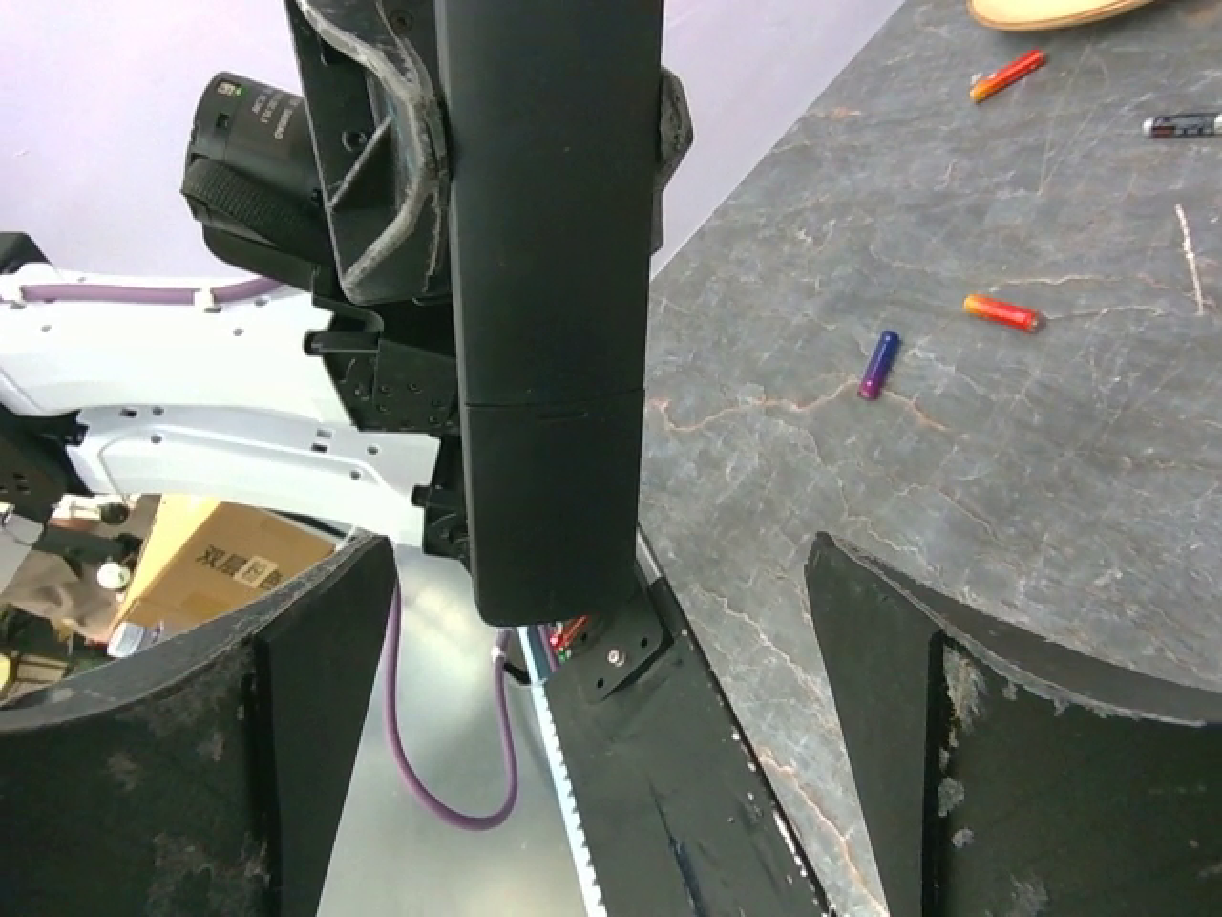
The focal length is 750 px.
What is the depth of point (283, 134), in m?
0.253
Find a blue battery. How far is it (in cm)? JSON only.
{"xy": [881, 363], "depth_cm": 43.5}
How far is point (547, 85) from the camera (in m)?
0.122
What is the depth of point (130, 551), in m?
1.202
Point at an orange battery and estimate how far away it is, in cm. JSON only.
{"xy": [990, 85], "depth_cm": 47.8}
